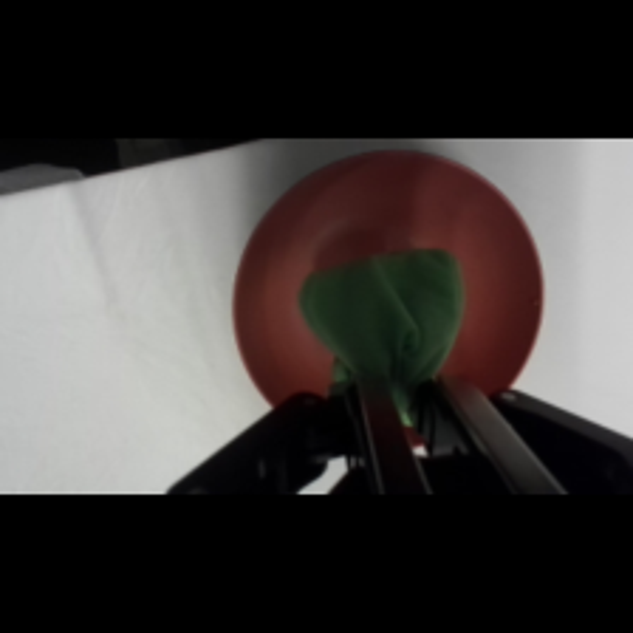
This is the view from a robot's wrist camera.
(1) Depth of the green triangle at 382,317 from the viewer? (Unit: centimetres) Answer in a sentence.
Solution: Relative to the camera, the green triangle at 382,317 sits at a depth of 12.8 cm.
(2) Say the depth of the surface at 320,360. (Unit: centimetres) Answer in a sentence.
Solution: Along the camera's viewing axis, the surface at 320,360 is 24.4 cm out.
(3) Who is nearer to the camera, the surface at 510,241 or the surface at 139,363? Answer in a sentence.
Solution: Of the surface at 510,241 and the surface at 139,363, the one in front from the camera's view is the surface at 510,241.
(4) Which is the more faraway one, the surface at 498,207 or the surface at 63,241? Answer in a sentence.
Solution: Comparing how far the surface at 498,207 and the surface at 63,241 are from the camera, the farther is the surface at 63,241.
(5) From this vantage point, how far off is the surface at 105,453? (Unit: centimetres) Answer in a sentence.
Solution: The surface at 105,453 appears at a camera distance of 27.8 cm.
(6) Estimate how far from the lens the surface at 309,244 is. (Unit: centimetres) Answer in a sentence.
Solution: Relative to the camera, the surface at 309,244 sits at a depth of 23.1 cm.
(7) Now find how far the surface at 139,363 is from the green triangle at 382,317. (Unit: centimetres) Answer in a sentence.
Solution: The green triangle at 382,317 and the surface at 139,363 are 20.8 cm apart.
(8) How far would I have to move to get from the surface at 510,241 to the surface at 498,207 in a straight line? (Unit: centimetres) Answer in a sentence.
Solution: Between the surface at 510,241 and the surface at 498,207, the distance is 2.2 cm.
